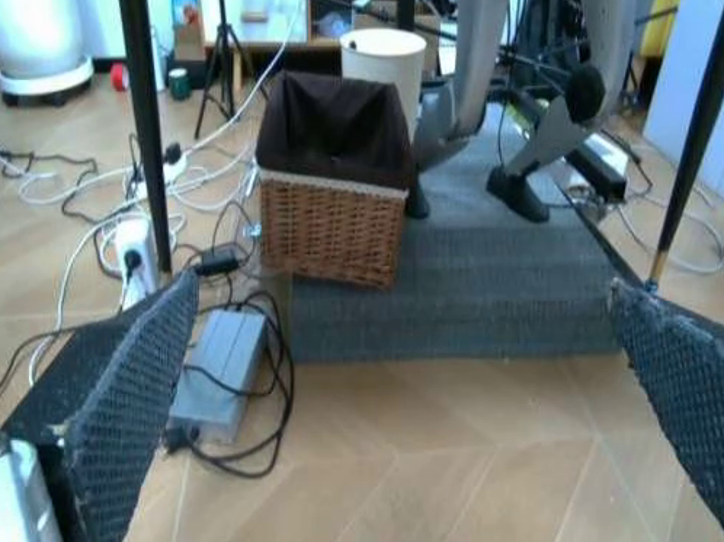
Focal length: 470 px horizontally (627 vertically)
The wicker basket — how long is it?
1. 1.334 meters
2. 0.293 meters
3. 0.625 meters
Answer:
2
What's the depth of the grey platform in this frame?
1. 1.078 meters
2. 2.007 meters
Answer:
1
